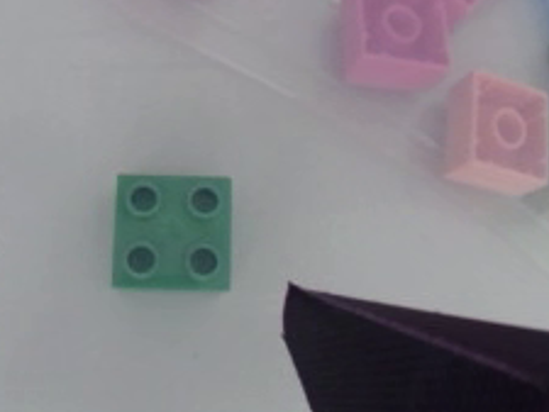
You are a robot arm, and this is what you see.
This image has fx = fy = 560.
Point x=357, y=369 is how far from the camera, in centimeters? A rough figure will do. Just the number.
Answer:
9
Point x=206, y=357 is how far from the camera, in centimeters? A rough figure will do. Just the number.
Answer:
16
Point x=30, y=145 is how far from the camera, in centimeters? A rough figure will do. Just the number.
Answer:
16
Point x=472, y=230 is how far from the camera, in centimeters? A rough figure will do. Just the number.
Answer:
18
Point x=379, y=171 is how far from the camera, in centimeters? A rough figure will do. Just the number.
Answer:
18
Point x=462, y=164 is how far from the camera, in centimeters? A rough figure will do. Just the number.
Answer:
17
